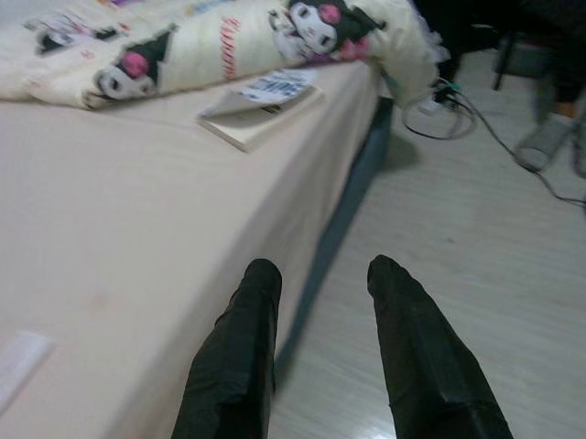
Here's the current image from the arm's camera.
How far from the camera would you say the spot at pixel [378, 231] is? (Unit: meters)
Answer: It's 1.020 meters away.
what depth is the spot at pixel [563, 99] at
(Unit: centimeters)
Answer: It's about 110.1 centimeters away.
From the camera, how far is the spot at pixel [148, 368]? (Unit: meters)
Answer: 0.427 meters.
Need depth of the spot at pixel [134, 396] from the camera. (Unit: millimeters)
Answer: Estimated at 412 millimeters.
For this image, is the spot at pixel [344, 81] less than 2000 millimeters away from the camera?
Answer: Yes.
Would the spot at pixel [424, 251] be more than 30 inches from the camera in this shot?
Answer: Yes.
